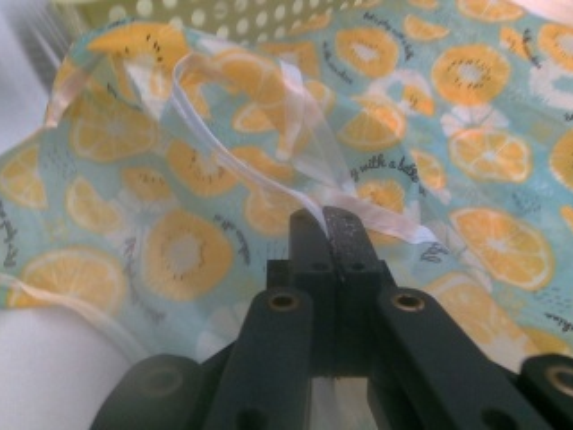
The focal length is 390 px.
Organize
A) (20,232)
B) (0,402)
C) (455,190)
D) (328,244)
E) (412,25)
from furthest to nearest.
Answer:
(412,25)
(455,190)
(20,232)
(0,402)
(328,244)

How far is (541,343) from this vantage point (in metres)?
0.17

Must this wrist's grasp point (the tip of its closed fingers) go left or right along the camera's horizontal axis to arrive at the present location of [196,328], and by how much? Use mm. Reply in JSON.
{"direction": "left", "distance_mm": 48}

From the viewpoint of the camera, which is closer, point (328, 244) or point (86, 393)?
point (328, 244)

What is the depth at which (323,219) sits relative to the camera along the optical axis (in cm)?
11.1

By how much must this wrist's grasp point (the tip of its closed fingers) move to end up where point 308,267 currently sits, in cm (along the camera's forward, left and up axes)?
(-2.9, 0.4, -0.5)

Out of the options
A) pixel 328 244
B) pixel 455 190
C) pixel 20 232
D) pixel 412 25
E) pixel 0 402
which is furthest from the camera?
pixel 412 25

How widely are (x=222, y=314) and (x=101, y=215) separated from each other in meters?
0.08

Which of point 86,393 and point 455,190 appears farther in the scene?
point 455,190

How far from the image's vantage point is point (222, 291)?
17.8cm

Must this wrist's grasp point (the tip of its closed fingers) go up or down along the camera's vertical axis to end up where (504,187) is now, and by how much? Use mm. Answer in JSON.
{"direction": "up", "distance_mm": 22}

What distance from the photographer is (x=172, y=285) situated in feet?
0.59

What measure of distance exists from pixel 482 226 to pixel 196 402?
7.62 inches

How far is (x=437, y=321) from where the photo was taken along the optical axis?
0.07 m

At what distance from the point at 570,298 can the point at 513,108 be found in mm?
127

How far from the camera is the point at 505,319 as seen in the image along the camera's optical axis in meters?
0.17

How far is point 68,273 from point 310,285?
15.0 centimetres

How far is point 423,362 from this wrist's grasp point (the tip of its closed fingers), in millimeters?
60

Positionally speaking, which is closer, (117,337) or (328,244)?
(328,244)

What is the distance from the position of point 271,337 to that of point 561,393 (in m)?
0.04

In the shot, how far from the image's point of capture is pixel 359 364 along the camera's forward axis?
0.259 ft

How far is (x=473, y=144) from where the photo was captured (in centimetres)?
24.1

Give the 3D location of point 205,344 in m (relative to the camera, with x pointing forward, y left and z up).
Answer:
(0.166, 0.035, -0.055)

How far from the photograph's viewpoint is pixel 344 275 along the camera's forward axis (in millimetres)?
80

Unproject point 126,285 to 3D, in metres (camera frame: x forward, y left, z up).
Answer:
(0.183, 0.076, -0.033)

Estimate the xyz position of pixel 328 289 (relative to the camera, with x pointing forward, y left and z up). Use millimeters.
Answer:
(82, -9, -16)

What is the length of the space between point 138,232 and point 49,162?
53 millimetres
